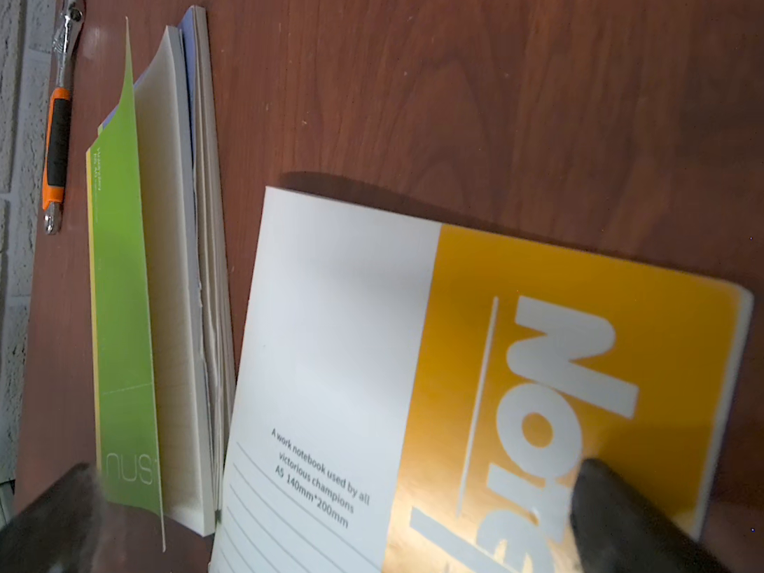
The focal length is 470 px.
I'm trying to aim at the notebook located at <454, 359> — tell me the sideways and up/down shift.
right 2.8 cm / up 0.5 cm
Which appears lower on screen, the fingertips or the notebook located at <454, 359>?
the fingertips
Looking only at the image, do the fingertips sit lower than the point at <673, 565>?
no
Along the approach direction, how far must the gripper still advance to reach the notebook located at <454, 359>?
about 3.1 cm
